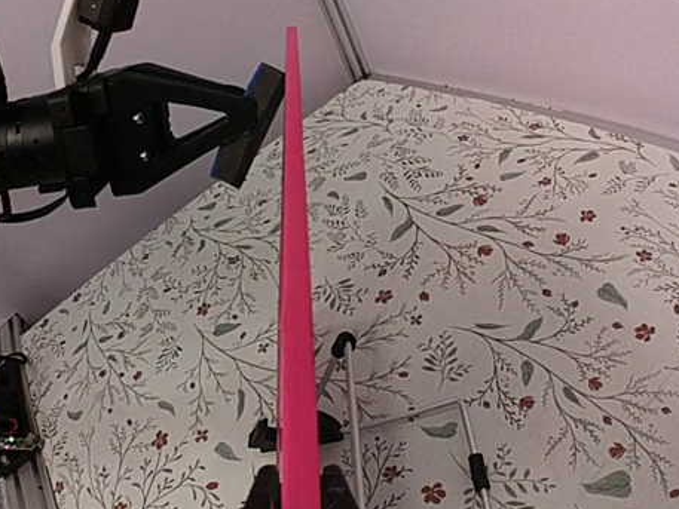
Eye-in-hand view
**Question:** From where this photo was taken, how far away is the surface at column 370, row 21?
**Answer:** 77.9 centimeters

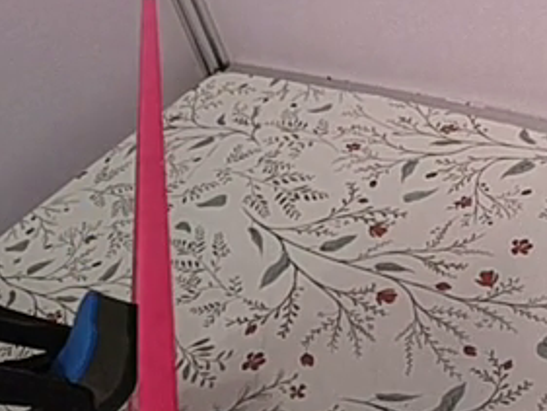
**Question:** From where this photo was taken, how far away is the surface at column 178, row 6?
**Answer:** 87.0 centimeters

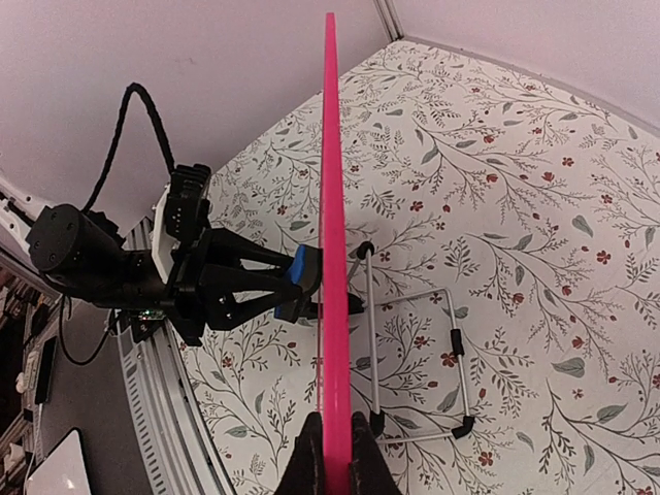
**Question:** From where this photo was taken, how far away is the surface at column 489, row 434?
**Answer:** 26.2 centimeters

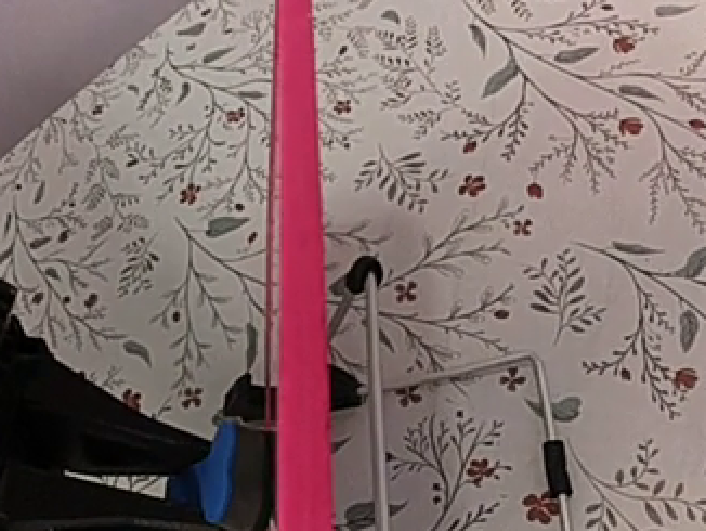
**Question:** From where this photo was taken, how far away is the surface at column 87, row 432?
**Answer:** 25.3 centimeters

